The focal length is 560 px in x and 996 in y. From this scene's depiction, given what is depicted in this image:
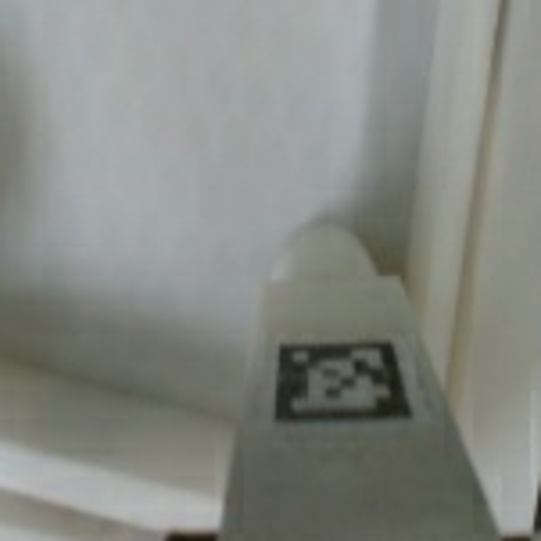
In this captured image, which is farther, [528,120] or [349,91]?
[349,91]

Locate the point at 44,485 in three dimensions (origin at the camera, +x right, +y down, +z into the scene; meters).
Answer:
(-0.051, 0.028, 0.134)

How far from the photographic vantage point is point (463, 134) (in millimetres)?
118

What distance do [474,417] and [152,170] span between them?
87 millimetres

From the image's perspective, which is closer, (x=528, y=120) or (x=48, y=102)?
(x=528, y=120)

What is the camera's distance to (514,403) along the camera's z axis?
4.95 inches

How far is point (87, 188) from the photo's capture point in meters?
0.151

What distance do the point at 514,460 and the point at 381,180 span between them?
5.0 cm

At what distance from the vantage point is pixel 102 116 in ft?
0.485

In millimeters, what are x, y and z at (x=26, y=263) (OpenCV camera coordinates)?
(-64, -1, 154)

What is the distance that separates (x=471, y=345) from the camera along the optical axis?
0.408 feet

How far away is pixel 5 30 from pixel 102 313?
0.151ft

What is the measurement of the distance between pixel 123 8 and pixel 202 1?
20 millimetres

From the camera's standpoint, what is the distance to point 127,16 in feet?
0.473

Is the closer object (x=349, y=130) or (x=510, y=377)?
(x=510, y=377)

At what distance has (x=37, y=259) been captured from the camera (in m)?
0.154

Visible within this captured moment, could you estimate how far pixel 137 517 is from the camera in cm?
13.4

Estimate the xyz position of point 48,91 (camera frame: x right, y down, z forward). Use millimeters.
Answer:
(-56, -26, 148)

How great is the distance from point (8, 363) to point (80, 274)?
0.081ft

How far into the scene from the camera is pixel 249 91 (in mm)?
145

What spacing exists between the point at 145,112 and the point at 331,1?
0.050 meters
